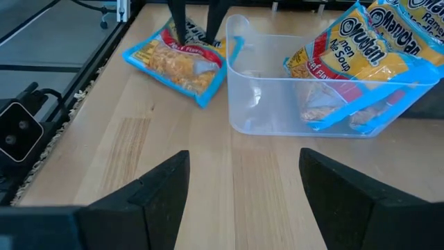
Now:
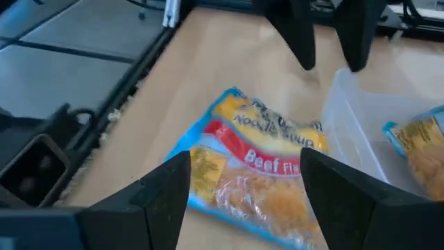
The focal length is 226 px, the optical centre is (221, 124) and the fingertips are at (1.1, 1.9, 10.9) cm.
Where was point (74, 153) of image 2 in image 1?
[47, 124]
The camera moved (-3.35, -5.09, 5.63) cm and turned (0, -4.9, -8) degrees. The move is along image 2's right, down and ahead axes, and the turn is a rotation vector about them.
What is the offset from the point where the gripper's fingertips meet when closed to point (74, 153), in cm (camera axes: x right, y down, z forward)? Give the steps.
Match in image 1: (47, 124)
Lens distortion: small
Without the rotation = (47, 124) rotated by (0, 4.9, 8) degrees = (77, 102)
Disparity in y = 102 - 153 = -51 px
Pixels from centre = 102 - 124 = -22 px
Depth = (focal length * move down - pixels from centre * move ahead) / disparity = (226 * (-5.09) - (-22) * 5.63) / (-51) = (-1150.34 - (-123.86)) / (-51) = -1026.48 / (-51) = 20.1 cm
Right of the camera ~ -13.2 cm
Down from the camera ~ 2.6 cm
Offset = (right, down, depth) - fingertips = (-13.2, 2.6, 20.1) - (1.1, 1.9, 10.9) = (-14.3, 0.7, 9.2) cm
If I closed now, would that point be between the fingertips? no
